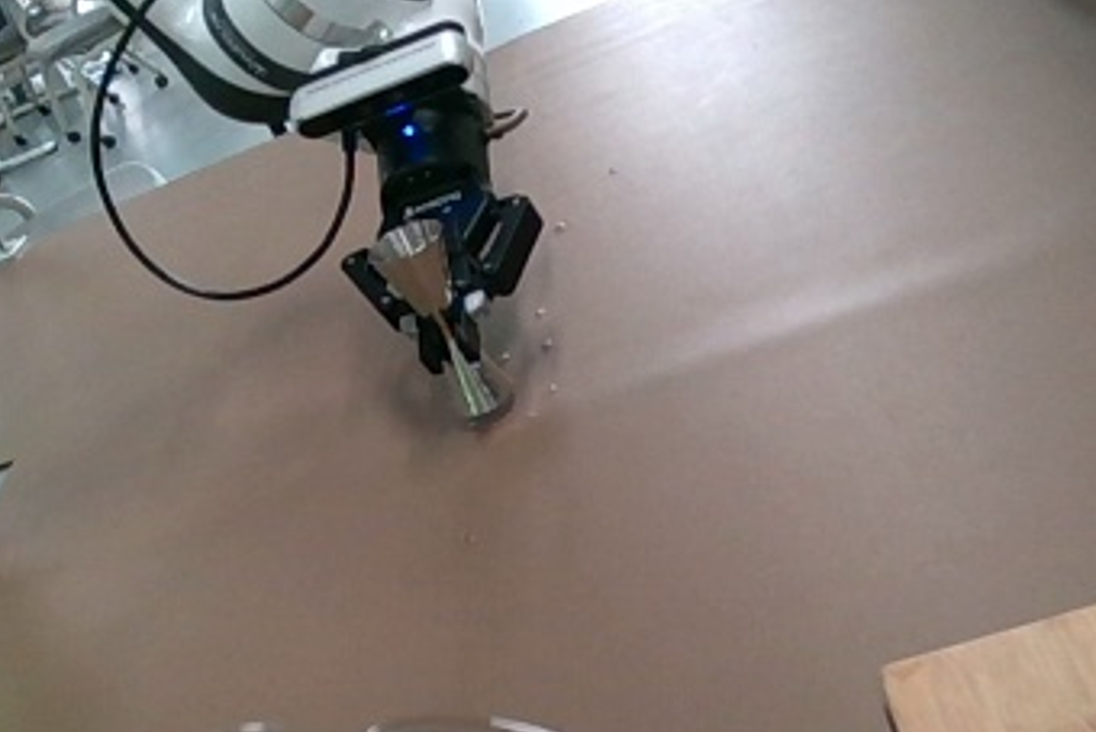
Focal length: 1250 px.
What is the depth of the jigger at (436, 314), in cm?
77.8
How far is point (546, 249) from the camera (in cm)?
93.8
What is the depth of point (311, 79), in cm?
81.5
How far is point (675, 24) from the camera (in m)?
1.225
